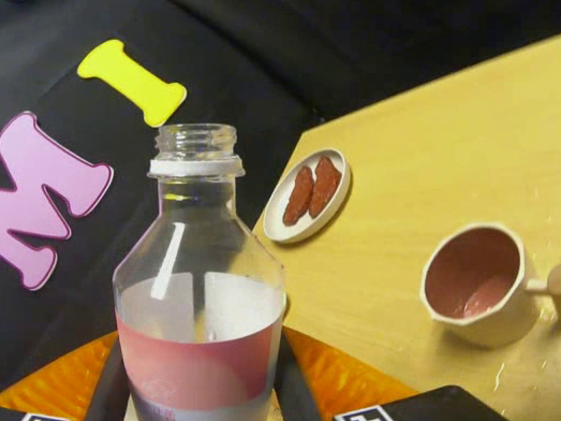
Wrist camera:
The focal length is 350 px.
How far would I have to move to get from the table located at 475,144 to the uncapped bottle located at 197,305 in a straight line?
1. 47.2 centimeters 2. 29.7 centimeters
=> 1
Estimate, in the real 3D scene, the distance from the spot at 439,373 to the spot at 43,314.
1. 197.0 centimeters 2. 330.7 centimeters 3. 70.0 centimeters 4. 117.4 centimeters
=> 3
Estimate the true distance between the spot at 482,44 and the spot at 65,156.
1. 361.9 centimeters 2. 202.5 centimeters 3. 113.3 centimeters
=> 3
